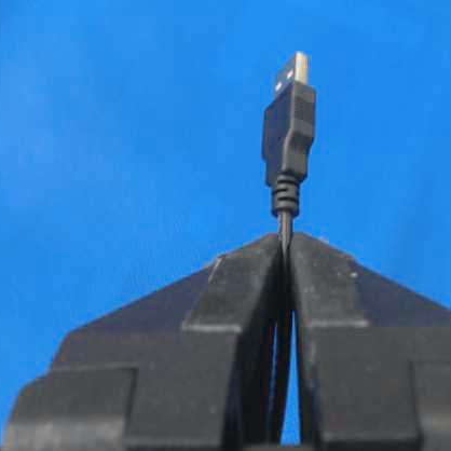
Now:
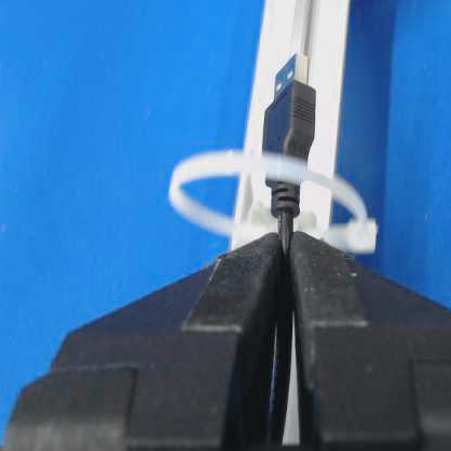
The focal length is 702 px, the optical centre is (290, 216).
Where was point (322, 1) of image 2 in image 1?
out of view
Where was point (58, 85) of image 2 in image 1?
[391, 233]
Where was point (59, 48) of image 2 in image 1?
[394, 194]
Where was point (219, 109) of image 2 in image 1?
out of view
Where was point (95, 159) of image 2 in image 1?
hidden
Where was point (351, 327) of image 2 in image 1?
on the gripper
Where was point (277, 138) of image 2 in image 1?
moved
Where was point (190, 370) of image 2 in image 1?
on the gripper
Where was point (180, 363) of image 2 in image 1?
on the gripper
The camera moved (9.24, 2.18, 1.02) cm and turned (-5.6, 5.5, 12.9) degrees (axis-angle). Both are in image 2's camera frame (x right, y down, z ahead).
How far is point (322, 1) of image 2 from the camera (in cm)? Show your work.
Same point in image 1: out of view, so can't triangulate
Depth by eye: about 24.3 cm
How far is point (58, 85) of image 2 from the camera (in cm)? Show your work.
Same point in image 1: (391, 233)
Lens distortion: small
Corrected for the turn = (391, 233) rotated by (5.6, -5.5, -12.9) degrees = (317, 150)
Parallax in x = 317 - 58 = 259 px
Pixels from centre = 317 - 290 = 27 px
Depth = (focal length * move right - pixels from centre * move ahead) / parallax = (702 * 9.24 - 27 * 1.02) / 259 = (6486.48 - 27.54) / 259 = 6458.94 / 259 = 24.9 cm
